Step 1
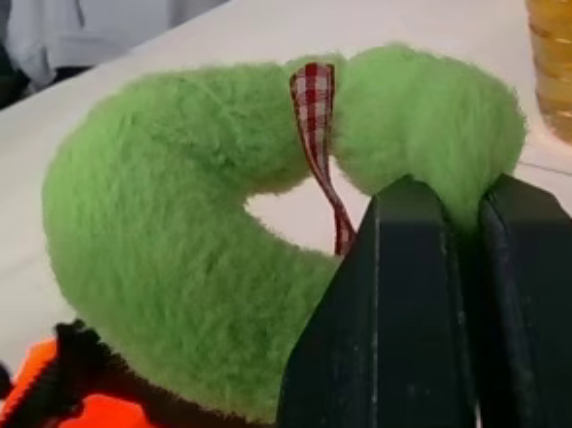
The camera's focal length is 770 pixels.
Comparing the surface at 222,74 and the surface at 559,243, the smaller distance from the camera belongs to the surface at 559,243.
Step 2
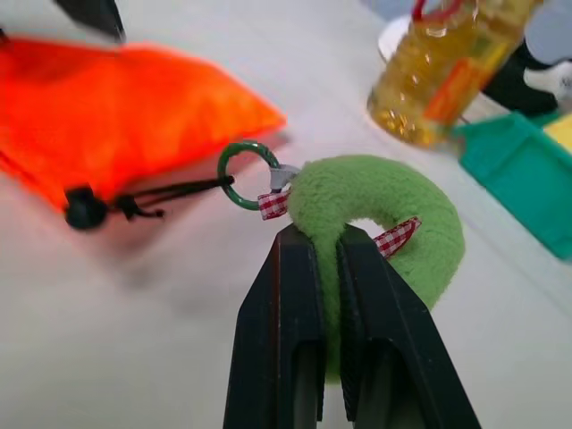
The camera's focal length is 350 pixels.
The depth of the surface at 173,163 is 0.207 m.
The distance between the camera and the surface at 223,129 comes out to 0.237 m.
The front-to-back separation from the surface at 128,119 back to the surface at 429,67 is 0.134 m.
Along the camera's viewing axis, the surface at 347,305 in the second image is 0.067 m out.
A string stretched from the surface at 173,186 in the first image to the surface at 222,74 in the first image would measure 0.021 m.
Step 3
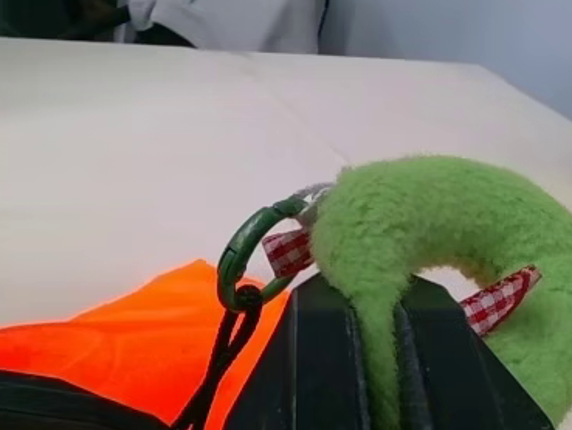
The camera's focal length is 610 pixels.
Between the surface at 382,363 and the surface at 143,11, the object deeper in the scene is the surface at 143,11.
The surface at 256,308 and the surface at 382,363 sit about 0.026 m from each other.
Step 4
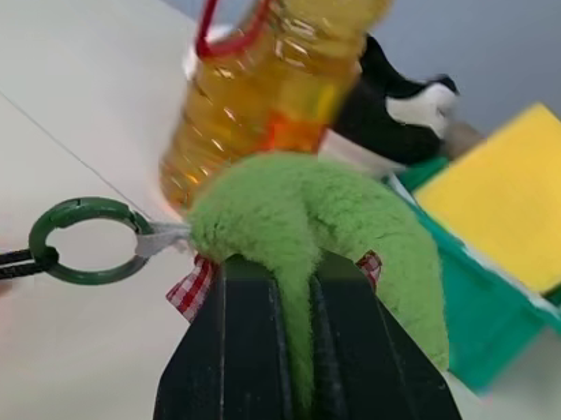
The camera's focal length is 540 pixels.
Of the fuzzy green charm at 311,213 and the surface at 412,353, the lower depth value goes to the surface at 412,353.
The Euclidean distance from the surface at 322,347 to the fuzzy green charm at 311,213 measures 0.036 m.
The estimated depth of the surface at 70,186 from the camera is 0.349 m.
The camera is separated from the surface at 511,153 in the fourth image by 0.369 m.
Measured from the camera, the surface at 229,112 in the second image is 0.249 m away.
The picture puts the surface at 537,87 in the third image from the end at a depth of 0.432 m.
